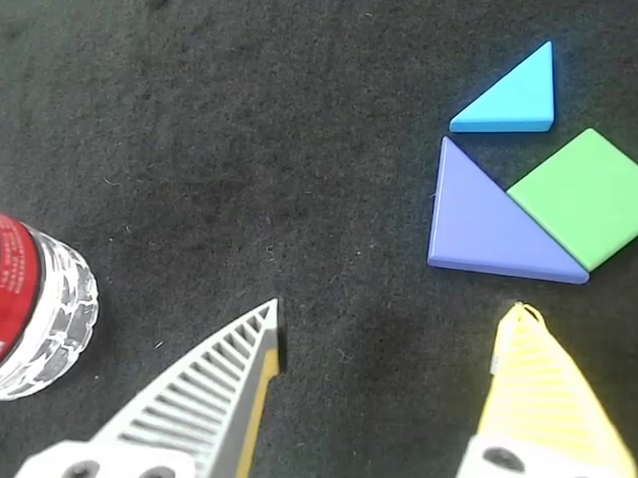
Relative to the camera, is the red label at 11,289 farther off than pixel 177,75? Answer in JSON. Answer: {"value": false}
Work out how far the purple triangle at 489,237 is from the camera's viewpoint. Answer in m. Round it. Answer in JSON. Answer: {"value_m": 0.15}
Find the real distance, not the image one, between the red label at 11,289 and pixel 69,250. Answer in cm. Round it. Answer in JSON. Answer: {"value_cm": 3}
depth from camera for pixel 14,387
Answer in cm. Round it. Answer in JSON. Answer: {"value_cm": 15}
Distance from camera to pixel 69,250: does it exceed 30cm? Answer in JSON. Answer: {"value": false}
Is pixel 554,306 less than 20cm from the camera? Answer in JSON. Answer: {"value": true}
